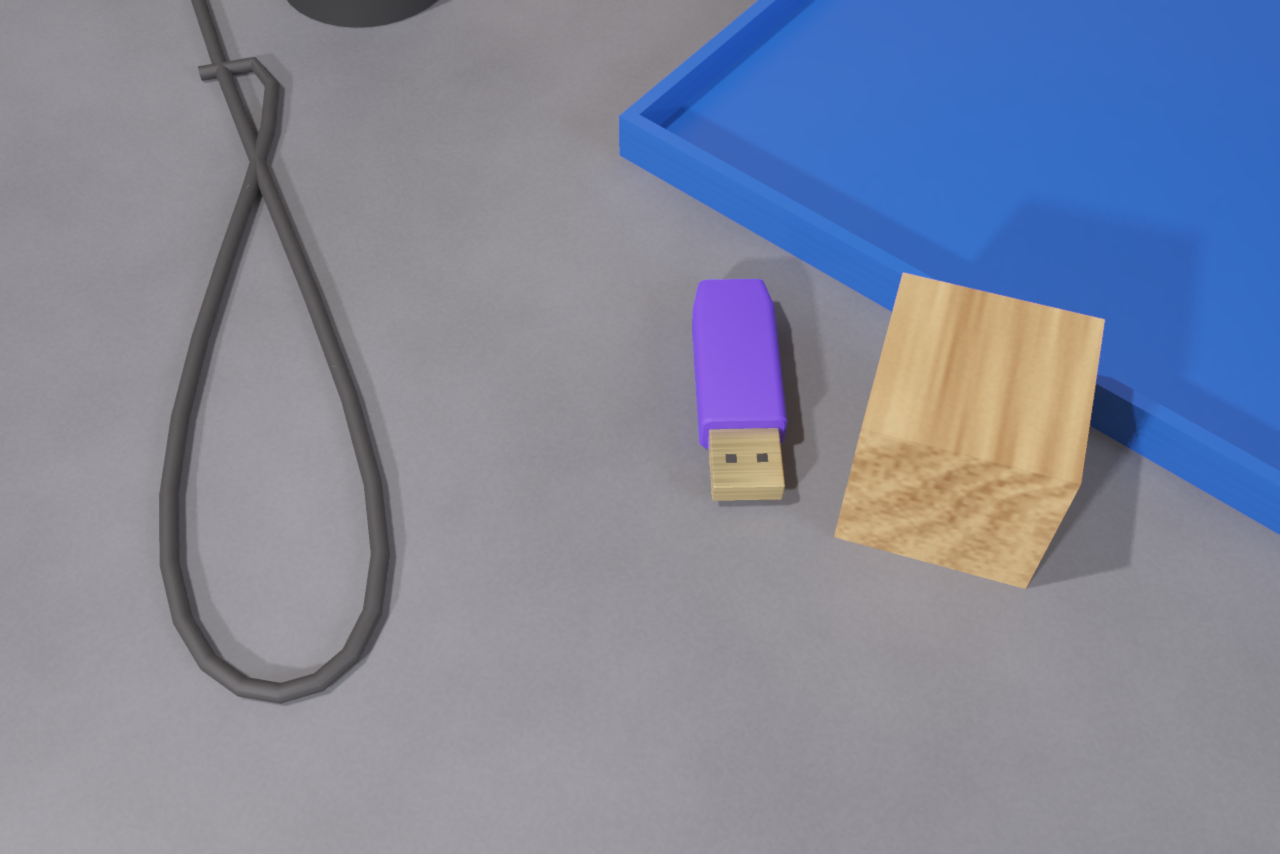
closest between the plug at (x=739, y=388) and the cube at (x=972, y=430) - The cube.
nearest pick (the point at (x=970, y=822), the point at (x=1278, y=279)) - The point at (x=970, y=822).
closest between the point at (x=1110, y=368) and the point at (x=1264, y=77) - The point at (x=1110, y=368).
depth at the point at (x=897, y=146) - 26.8 cm.
camera-to-point at (x=1129, y=364) distance - 23.6 cm.
viewer distance to the point at (x=959, y=533) - 20.6 cm.
estimated 3D distance, the plug at (x=739, y=388) to the cube at (x=972, y=430) - 4.6 cm.
